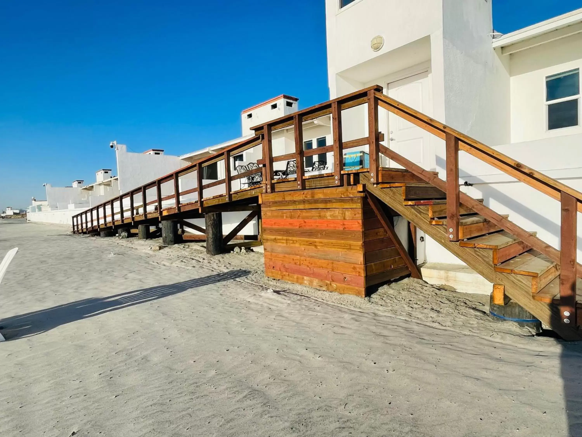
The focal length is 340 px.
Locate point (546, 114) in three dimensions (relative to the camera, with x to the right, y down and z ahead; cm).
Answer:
(498, -202, 672)

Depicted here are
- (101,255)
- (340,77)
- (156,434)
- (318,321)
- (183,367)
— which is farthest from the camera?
(101,255)

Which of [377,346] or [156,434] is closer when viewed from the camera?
[156,434]

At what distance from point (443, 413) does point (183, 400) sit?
1.91 meters

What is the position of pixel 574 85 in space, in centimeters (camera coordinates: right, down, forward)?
(531, -248, 645)

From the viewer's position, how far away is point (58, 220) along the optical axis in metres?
34.5

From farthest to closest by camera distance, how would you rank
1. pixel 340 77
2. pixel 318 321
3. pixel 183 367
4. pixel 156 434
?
pixel 340 77, pixel 318 321, pixel 183 367, pixel 156 434

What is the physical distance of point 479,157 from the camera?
340 centimetres

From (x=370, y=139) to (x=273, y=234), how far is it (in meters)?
2.65

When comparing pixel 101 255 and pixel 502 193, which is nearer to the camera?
pixel 502 193

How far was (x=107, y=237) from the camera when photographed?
16281 mm

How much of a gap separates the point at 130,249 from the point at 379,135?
393 inches

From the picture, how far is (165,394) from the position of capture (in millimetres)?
2777

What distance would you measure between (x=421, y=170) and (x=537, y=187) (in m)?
1.30

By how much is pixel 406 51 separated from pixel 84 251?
11.3m

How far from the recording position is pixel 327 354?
3.39 metres

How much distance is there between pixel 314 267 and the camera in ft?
18.5

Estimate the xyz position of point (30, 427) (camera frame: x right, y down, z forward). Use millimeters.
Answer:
(-1840, 1480, 2438)

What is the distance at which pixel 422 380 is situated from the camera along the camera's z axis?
2818mm

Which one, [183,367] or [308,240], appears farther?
[308,240]

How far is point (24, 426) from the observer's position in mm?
2459

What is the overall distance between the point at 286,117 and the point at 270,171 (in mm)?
977

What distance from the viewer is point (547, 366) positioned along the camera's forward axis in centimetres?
286
